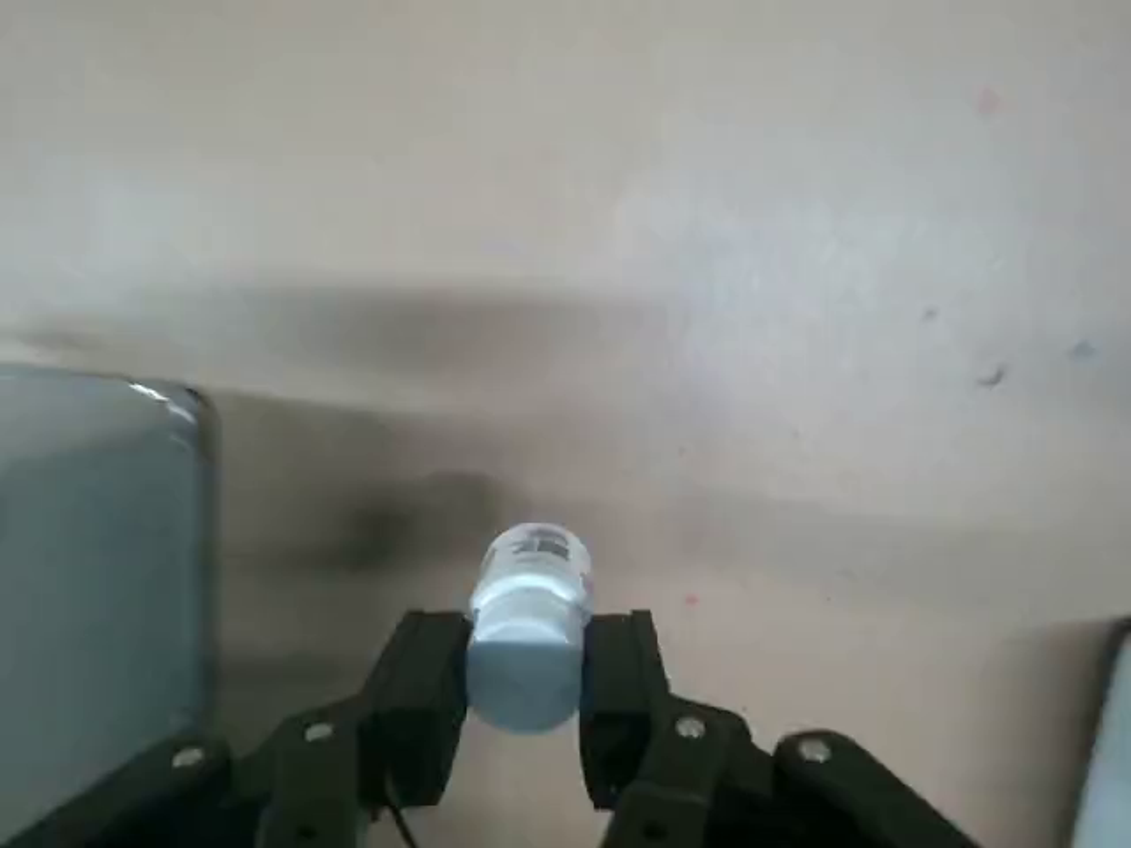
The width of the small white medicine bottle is 2.1 cm.
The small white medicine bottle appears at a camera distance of 13.3 cm.
